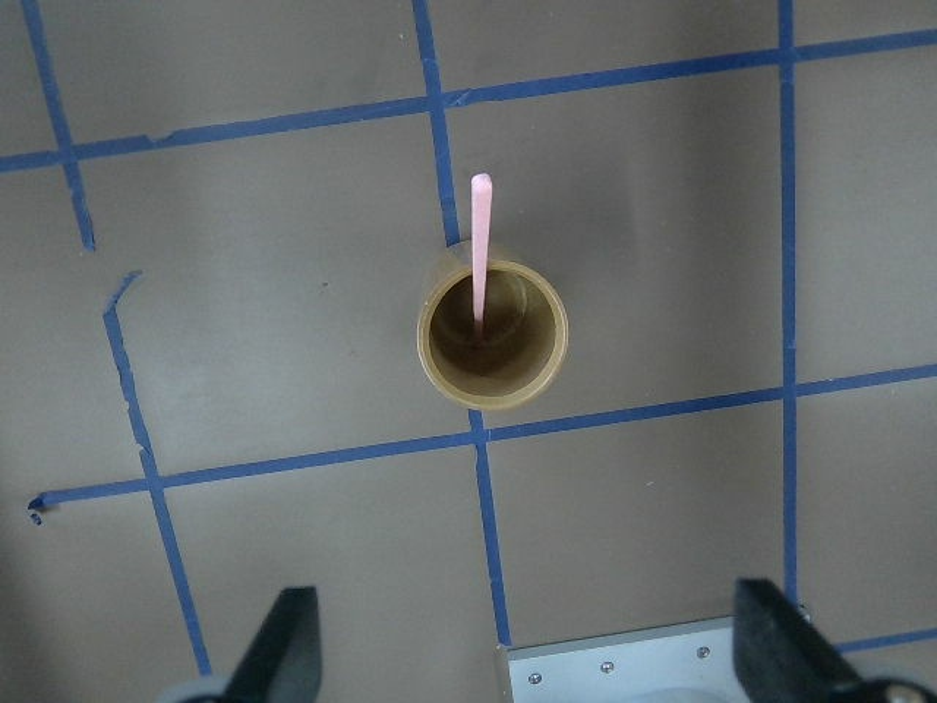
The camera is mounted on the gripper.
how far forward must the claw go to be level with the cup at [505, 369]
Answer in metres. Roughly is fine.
0.27
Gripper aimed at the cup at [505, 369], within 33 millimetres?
yes
